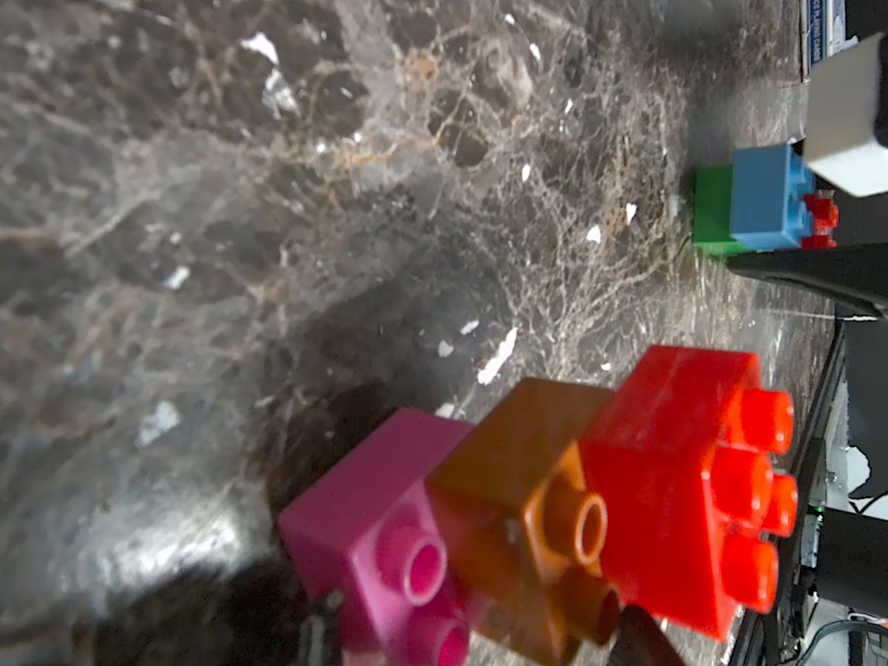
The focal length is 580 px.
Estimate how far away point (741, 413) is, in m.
0.10
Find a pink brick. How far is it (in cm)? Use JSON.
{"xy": [359, 528], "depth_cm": 8.7}
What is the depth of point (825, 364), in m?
0.58
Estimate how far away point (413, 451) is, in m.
0.10
